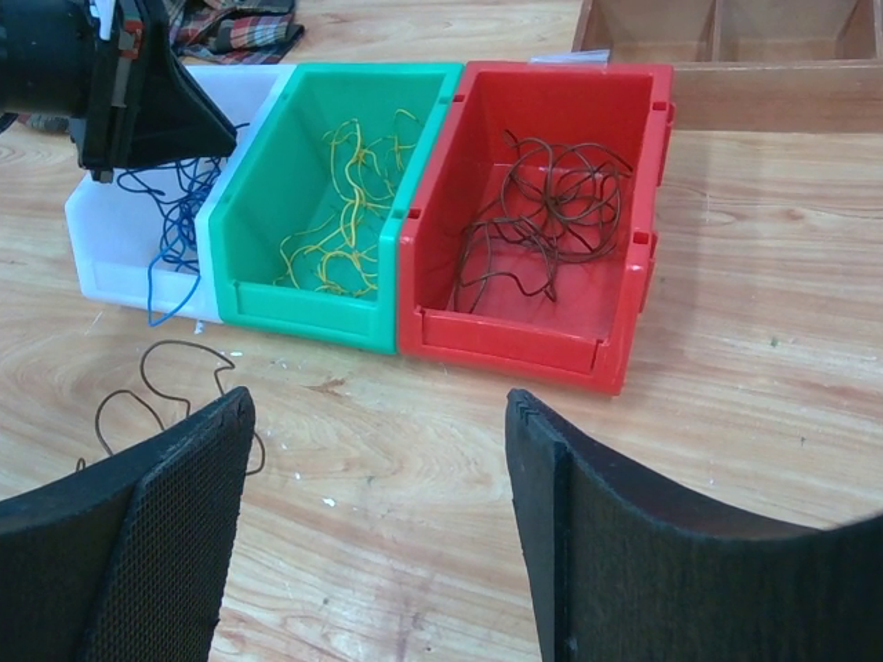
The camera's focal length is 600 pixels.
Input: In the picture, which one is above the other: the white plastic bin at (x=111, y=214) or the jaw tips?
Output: The white plastic bin at (x=111, y=214) appears above the jaw tips in the picture.
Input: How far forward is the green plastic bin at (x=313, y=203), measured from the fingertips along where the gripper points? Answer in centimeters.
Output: Estimated 26.7 cm.
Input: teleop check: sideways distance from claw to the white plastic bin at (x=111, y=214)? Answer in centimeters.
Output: That's 20.1 cm left.
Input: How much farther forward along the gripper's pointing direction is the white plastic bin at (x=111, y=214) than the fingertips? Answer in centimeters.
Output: Approximately 24.6 cm.
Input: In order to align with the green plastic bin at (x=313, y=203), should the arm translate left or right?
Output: Pretty sure it's left.
